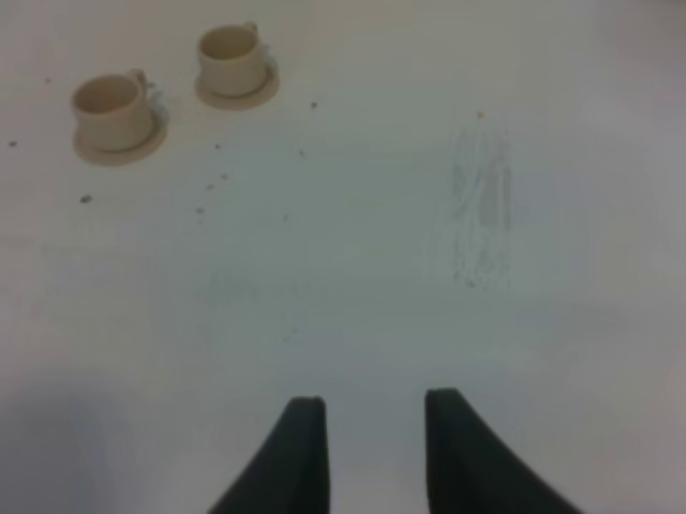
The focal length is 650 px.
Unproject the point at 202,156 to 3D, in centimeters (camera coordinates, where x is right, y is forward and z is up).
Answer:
(-11.7, 53.5, 8.3)

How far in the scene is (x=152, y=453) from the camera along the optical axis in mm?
379

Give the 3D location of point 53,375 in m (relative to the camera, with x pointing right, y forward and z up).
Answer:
(-0.183, 0.412, -0.073)

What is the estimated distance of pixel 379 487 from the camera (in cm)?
36.4

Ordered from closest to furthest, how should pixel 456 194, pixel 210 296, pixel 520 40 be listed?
pixel 210 296 < pixel 456 194 < pixel 520 40

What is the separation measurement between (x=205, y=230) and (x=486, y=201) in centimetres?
21.3

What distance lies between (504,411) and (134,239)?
0.935 feet

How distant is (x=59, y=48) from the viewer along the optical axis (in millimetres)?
631

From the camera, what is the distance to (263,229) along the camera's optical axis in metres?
0.485

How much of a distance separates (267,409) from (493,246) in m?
0.198

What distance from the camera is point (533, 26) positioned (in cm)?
64.5

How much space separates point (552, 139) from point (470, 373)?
0.769 feet

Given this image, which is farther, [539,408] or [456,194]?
[456,194]

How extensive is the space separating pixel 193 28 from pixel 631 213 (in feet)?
1.451

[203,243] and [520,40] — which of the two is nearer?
[203,243]

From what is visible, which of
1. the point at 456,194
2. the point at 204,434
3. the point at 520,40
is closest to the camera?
the point at 204,434

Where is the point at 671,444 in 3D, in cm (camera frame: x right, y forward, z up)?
(18.7, 37.8, -10.7)

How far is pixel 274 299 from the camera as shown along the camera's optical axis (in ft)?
1.461

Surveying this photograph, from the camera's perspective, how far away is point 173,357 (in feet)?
1.374

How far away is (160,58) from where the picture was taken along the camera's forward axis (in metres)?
0.621

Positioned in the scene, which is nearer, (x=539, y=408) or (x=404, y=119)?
(x=539, y=408)

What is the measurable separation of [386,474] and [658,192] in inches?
12.05

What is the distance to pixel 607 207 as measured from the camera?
0.493 m
